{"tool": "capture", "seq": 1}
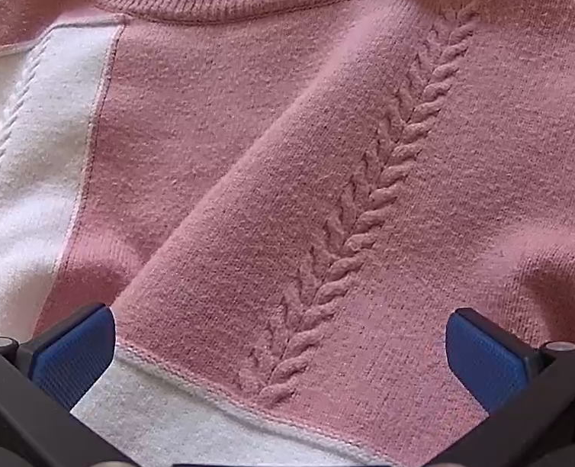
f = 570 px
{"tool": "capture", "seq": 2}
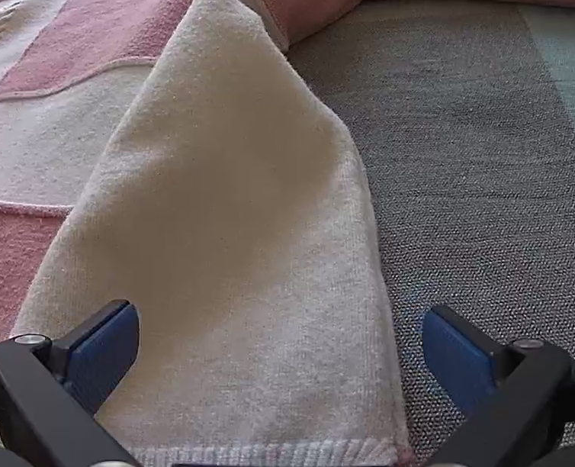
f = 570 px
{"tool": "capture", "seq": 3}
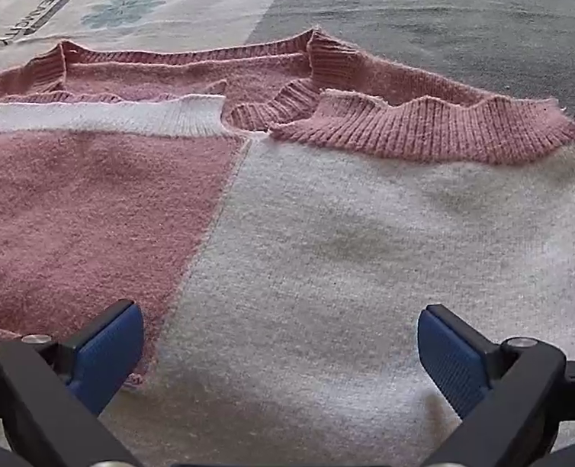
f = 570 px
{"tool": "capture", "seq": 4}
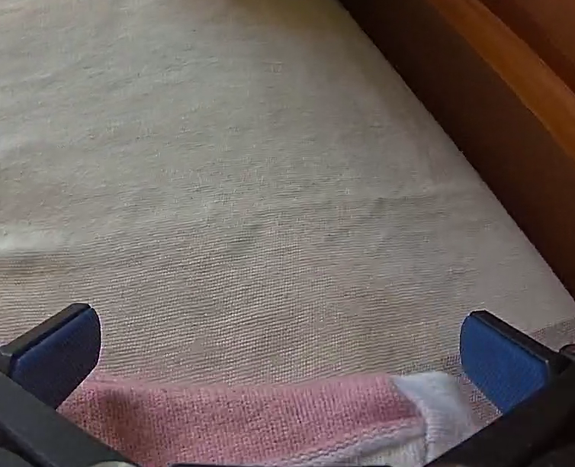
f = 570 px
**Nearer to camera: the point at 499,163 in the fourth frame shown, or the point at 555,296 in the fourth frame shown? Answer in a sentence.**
Looking at the point at 499,163 in the fourth frame shown and the point at 555,296 in the fourth frame shown, what sits nearer the lens is the point at 555,296 in the fourth frame shown.

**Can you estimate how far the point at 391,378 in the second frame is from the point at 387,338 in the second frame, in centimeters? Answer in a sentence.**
distance from the point at 387,338 in the second frame to the point at 391,378 in the second frame is roughly 1.3 cm

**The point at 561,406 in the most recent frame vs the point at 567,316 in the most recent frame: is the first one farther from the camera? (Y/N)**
N

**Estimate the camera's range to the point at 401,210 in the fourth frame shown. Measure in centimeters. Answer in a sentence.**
The camera is separated from the point at 401,210 in the fourth frame shown by 26.9 cm.

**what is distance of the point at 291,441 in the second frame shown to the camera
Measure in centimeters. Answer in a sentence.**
The distance from the camera to the point at 291,441 in the second frame shown is 16.0 cm.

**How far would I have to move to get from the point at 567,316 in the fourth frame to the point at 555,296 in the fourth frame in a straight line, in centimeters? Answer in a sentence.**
The 3D distance between the point at 567,316 in the fourth frame and the point at 555,296 in the fourth frame comes to 1.2 cm.

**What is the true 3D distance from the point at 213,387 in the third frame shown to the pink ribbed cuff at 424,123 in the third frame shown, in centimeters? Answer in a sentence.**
Going straight from the point at 213,387 in the third frame shown to the pink ribbed cuff at 424,123 in the third frame shown covers 15.3 cm.

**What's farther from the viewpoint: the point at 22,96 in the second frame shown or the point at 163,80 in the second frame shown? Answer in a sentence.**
Seen from the camera, of the point at 22,96 in the second frame shown and the point at 163,80 in the second frame shown the further one is the point at 22,96 in the second frame shown.

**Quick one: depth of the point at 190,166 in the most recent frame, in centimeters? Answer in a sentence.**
The distance from the camera to the point at 190,166 in the most recent frame is 25.6 cm.

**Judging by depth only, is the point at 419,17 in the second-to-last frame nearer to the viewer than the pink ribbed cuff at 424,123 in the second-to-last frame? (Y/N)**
N

